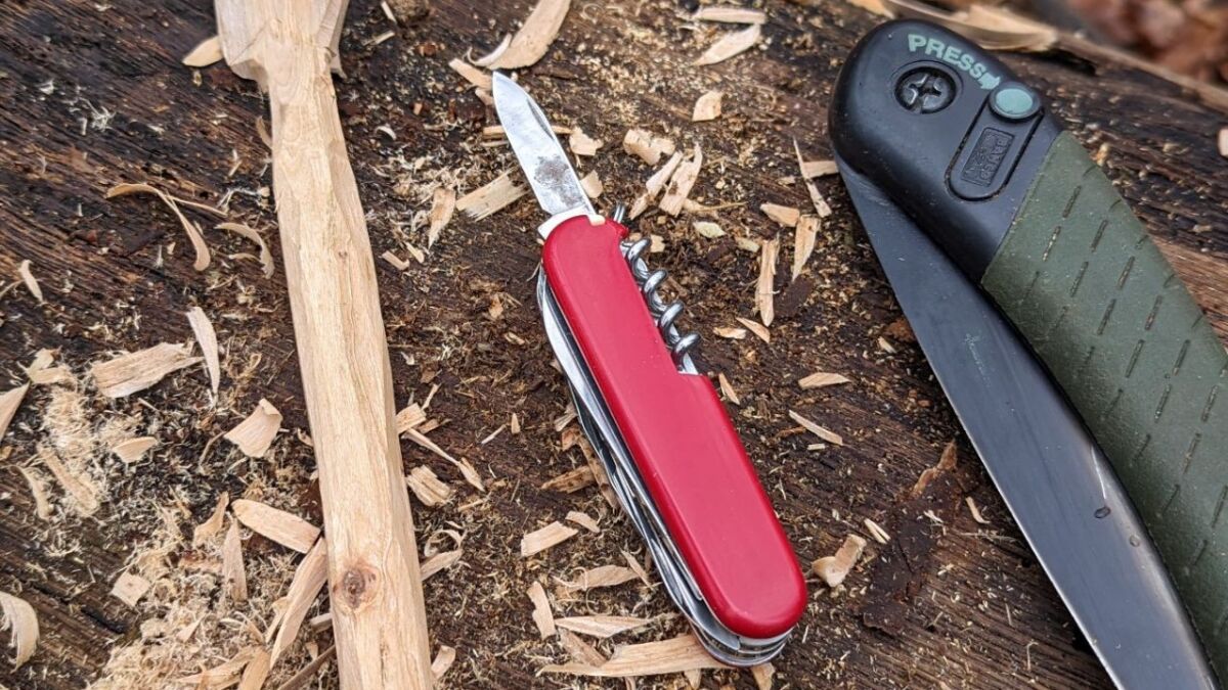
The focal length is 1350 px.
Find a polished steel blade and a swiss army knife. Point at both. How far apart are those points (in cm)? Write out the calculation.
Polished steel blade: at (538, 150), depth: about 27.7 cm
Swiss army knife: at (656, 413), depth: about 25.5 cm
Gap in the image plane: about 5.8 cm
Depth gap = 27.7 - 25.5 = 2.2 cm
Straight-line distance = sqrt(gap in the image plane^2 + depth gap^2) = sqrt(5.8^2 + 2.2^2) = 6.2 cm
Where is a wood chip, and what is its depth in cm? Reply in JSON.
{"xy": [650, 660], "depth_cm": 25.7}
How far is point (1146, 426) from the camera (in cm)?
25.1
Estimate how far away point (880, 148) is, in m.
0.271
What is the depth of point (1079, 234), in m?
0.260
